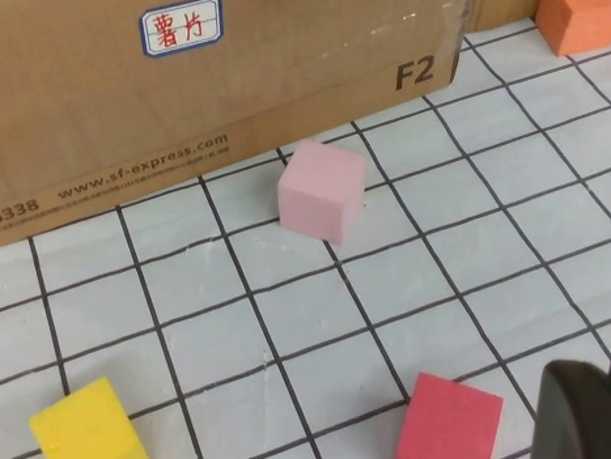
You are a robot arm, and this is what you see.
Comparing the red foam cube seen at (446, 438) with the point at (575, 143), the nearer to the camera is the red foam cube seen at (446, 438).
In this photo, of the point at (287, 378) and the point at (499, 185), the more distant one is the point at (499, 185).
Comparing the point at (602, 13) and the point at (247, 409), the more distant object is the point at (602, 13).
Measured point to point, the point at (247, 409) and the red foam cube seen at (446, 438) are 9.5 cm apart.
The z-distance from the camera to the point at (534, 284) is 40.5 cm.
